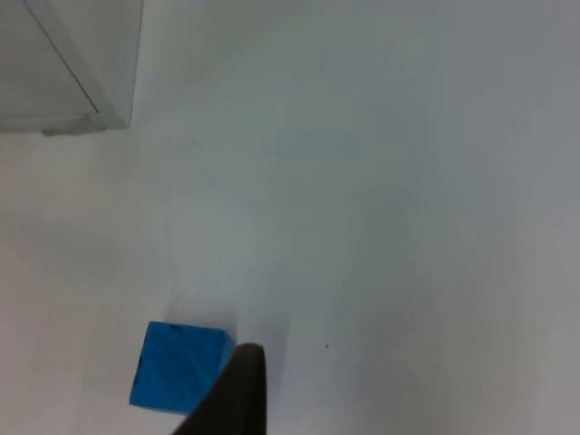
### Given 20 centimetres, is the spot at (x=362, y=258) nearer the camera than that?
nope

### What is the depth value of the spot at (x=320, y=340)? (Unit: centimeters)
38.1 centimetres

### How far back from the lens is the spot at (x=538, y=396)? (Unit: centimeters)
35.9 centimetres

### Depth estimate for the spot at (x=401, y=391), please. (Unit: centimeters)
36.5 centimetres

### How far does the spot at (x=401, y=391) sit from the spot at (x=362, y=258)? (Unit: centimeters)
9.6 centimetres

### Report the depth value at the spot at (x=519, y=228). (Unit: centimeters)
40.4 centimetres

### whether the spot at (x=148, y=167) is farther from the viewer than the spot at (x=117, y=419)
yep

